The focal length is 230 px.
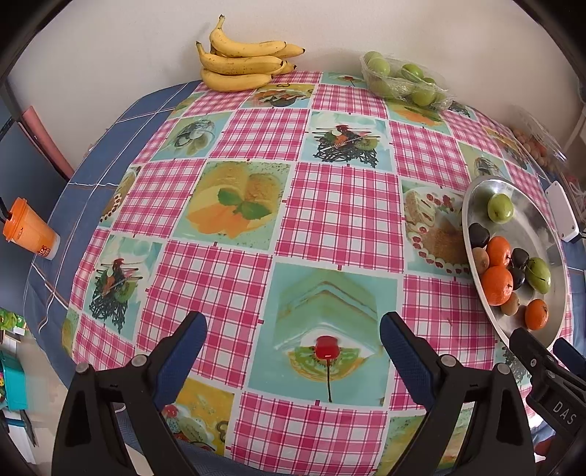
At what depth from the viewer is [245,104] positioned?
0.324 meters

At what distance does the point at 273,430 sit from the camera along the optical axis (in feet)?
0.458

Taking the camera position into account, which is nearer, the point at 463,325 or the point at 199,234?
the point at 463,325

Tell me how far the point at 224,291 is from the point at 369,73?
408mm

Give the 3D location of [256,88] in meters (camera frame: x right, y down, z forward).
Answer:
(-0.069, -0.322, 0.353)

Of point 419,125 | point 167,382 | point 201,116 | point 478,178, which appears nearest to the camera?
point 167,382

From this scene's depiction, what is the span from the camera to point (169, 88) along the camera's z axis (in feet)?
1.459

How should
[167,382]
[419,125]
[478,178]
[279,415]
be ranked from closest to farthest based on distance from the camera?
[167,382], [279,415], [478,178], [419,125]

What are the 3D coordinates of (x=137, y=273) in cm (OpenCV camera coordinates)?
(-17.5, 2.5, 20.9)

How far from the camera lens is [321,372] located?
16.1 cm

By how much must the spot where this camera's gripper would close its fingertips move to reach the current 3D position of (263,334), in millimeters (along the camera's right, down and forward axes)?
(-23, 34, 47)

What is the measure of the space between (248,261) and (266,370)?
3.89 inches

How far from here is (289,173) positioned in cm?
24.9

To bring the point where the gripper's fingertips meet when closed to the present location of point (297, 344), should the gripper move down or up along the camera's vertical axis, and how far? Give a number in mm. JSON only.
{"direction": "down", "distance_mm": 40}

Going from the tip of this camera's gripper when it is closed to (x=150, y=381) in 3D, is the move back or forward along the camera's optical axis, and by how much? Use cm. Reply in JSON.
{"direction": "back", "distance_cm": 7.4}

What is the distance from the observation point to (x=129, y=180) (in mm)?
279

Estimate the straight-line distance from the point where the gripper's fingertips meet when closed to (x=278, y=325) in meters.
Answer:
0.057

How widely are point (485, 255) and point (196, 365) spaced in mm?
294

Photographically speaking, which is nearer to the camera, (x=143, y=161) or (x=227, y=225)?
(x=227, y=225)

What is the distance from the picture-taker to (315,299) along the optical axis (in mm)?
187

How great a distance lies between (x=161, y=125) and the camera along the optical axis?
0.340 m

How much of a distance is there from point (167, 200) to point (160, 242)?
0.206 feet

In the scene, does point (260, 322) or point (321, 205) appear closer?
point (260, 322)

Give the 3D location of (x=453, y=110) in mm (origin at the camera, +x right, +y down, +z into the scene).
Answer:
(342, -299, 312)

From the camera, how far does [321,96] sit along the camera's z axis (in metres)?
0.322

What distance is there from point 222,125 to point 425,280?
34.9 cm

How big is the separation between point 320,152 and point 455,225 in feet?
0.607
